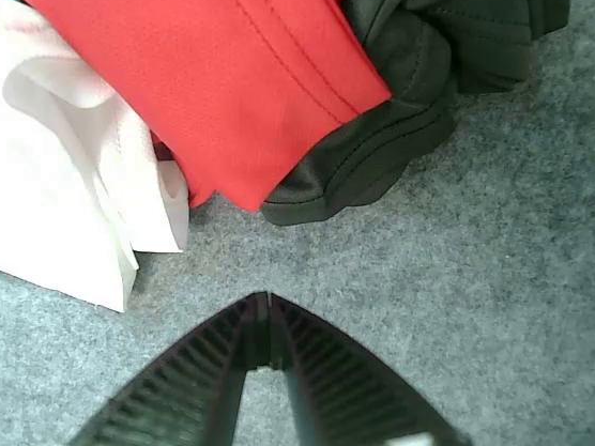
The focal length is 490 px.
<question>Is the separation between the spot at <133, 71> and the camera under 10 centimetres? Write 1 for yes and 0 for no.</question>
<answer>0</answer>
<question>Depth to the spot at <229, 246>, please.</question>
<answer>Roughly 19.2 centimetres.</answer>
<question>The spot at <490, 336> — depth?</question>
<answer>Roughly 18.9 centimetres.</answer>
<question>Distance of the spot at <5, 162> from the lens?</question>
<answer>Roughly 14.3 centimetres.</answer>
<question>distance from camera to the spot at <308, 190>?</question>
<answer>Roughly 16.1 centimetres.</answer>
<question>The spot at <477, 75> is how far from the camera?</question>
<answer>Roughly 16.1 centimetres.</answer>
<question>Where along the depth axis is the spot at <594, 68>, counting from the camera?</question>
<answer>Roughly 16.9 centimetres.</answer>
